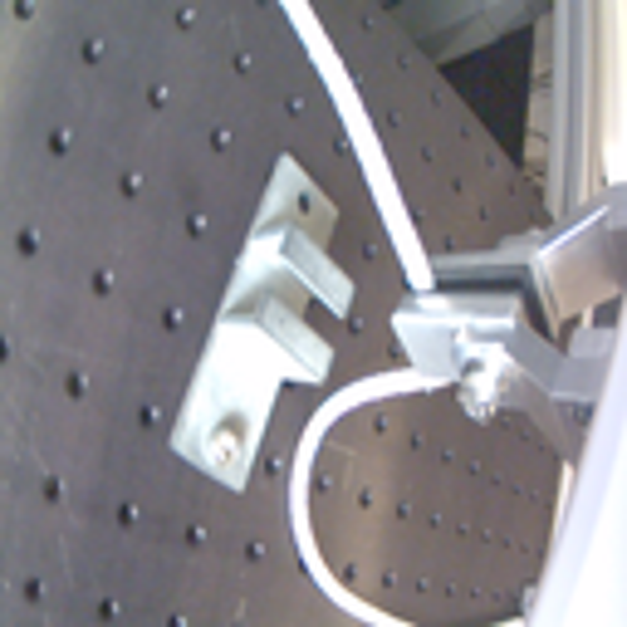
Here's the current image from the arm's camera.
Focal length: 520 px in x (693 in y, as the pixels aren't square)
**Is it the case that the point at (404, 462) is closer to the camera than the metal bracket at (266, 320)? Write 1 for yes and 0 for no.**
0

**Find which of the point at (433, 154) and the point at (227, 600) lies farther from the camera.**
The point at (433, 154) sits farther back.

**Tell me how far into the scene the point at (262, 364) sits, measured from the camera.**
The depth is 17.7 centimetres.

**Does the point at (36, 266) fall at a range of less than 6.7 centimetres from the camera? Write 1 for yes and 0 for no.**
0

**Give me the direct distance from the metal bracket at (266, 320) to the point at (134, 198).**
They're about 5.1 centimetres apart.

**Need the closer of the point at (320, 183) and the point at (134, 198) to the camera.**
The closer one is the point at (134, 198).

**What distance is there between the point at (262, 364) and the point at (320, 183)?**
roughly 6.0 centimetres

